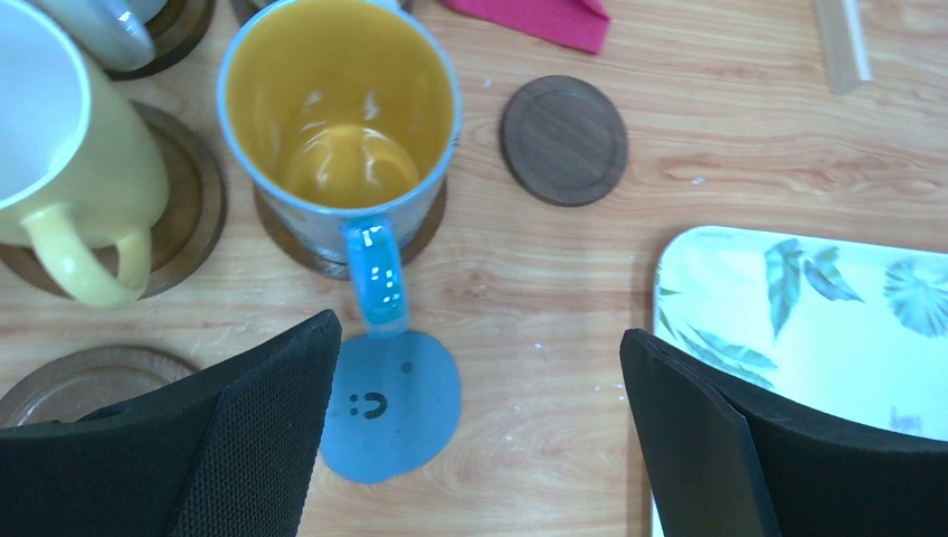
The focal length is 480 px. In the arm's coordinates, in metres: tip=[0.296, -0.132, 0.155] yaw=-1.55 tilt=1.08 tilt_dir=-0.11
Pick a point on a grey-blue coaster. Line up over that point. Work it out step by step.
Grey-blue coaster: pixel (392, 414)
Spot straight below the gripper: (428, 347)
Error right in the image ~ -0.019 m
Error up in the image ~ -0.039 m
Image right, in the arm's axes = (cos(yaw), sin(yaw)) = (cos(-1.55), sin(-1.55)) = (0.021, -1.000)
Image up, in the arm's axes = (-sin(yaw), cos(yaw)) = (1.000, 0.021)
Move = error right * image right + error up * image up = -0.019 * (0.021, -1.000) + (-0.039) * (1.000, 0.021) = (-0.039, 0.018) m
Goal = tip + move = (0.296, -0.132) + (-0.039, 0.018) = (0.257, -0.114) m
Distance to move = sqrt((-0.039)**2 + 0.018**2) = 0.043 m
Lined up to begin with (within 0.02 m)? 0.043 >= 0.02, so no
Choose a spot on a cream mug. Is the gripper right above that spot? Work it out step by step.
Cream mug: pixel (84, 178)
Spot straight below the gripper: (428, 347)
Error right in the image ~ -0.137 m
Error up in the image ~ 0.053 m
Image right, in the arm's axes = (cos(yaw), sin(yaw)) = (cos(-1.55), sin(-1.55)) = (0.021, -1.000)
Image up, in the arm's axes = (-sin(yaw), cos(yaw)) = (1.000, 0.021)
Move = error right * image right + error up * image up = -0.137 * (0.021, -1.000) + 0.053 * (1.000, 0.021) = (0.050, 0.138) m
Goal = tip + move = (0.296, -0.132) + (0.050, 0.138) = (0.346, 0.006) m
Distance to move = sqrt(0.050**2 + 0.138**2) = 0.147 m
Lined up (within 0.02 m)? 0.147 >= 0.02, so no
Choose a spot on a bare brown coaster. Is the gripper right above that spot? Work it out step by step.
Bare brown coaster: pixel (103, 375)
Spot straight below the gripper: (428, 347)
Error right in the image ~ -0.164 m
Error up in the image ~ -0.019 m
Image right, in the arm's axes = (cos(yaw), sin(yaw)) = (cos(-1.55), sin(-1.55)) = (0.021, -1.000)
Image up, in the arm's axes = (-sin(yaw), cos(yaw)) = (1.000, 0.021)
Move = error right * image right + error up * image up = -0.164 * (0.021, -1.000) + (-0.019) * (1.000, 0.021) = (-0.022, 0.164) m
Goal = tip + move = (0.296, -0.132) + (-0.022, 0.164) = (0.274, 0.032) m
Distance to move = sqrt((-0.022)**2 + 0.164**2) = 0.165 m
Lined up (within 0.02 m)? 0.165 >= 0.02, so no
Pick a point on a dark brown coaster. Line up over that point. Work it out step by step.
Dark brown coaster: pixel (563, 139)
Spot straight below the gripper: (428, 347)
Error right in the image ~ 0.083 m
Error up in the image ~ 0.137 m
Image right, in the arm's axes = (cos(yaw), sin(yaw)) = (cos(-1.55), sin(-1.55)) = (0.021, -1.000)
Image up, in the arm's axes = (-sin(yaw), cos(yaw)) = (1.000, 0.021)
Move = error right * image right + error up * image up = 0.083 * (0.021, -1.000) + 0.137 * (1.000, 0.021) = (0.139, -0.080) m
Goal = tip + move = (0.296, -0.132) + (0.139, -0.080) = (0.435, -0.212) m
Distance to move = sqrt(0.139**2 + (-0.080)**2) = 0.160 m
Lined up to begin with (within 0.02 m)? 0.160 >= 0.02, so no
